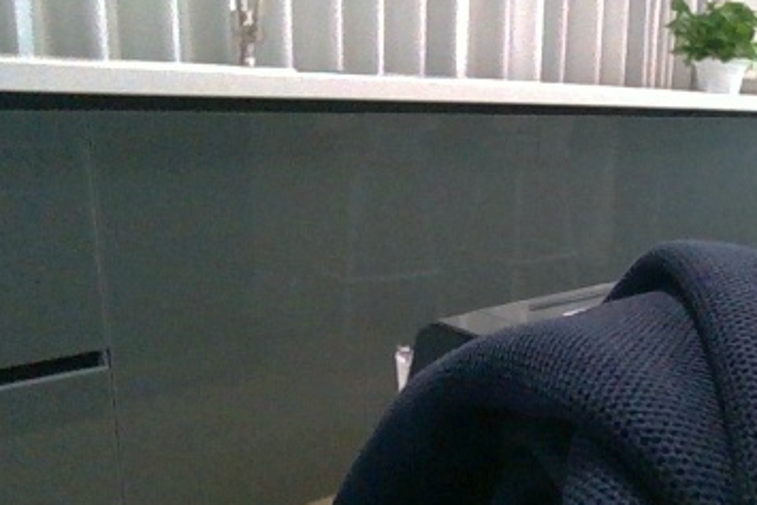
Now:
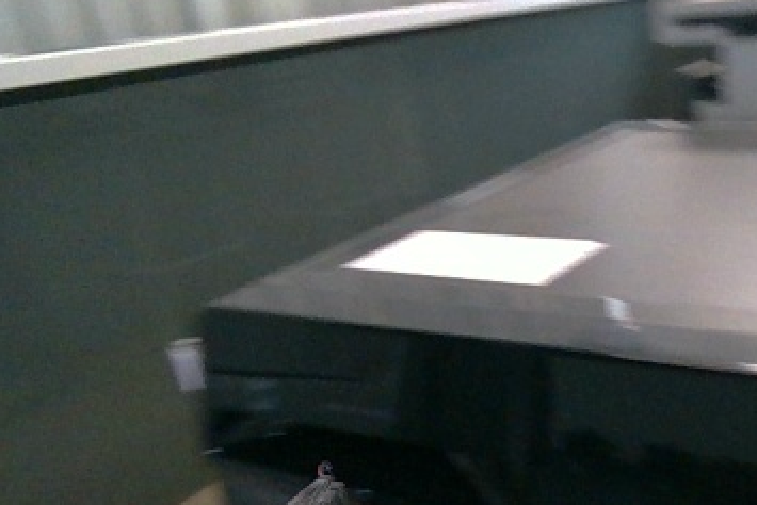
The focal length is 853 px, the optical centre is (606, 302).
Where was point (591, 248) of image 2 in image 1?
out of view
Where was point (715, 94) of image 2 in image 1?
out of view
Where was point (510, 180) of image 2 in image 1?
hidden
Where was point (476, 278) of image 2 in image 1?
hidden
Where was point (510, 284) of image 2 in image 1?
hidden
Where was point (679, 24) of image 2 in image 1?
out of view
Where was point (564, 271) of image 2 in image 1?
out of view
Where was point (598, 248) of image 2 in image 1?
out of view
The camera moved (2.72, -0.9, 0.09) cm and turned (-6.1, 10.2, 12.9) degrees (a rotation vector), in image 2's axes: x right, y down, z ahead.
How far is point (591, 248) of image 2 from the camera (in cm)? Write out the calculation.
In image 1: out of view, so can't triangulate
Estimated depth ≈ 48.7 cm
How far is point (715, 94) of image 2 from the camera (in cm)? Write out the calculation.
In image 1: out of view, so can't triangulate
Estimated depth ≈ 82.9 cm
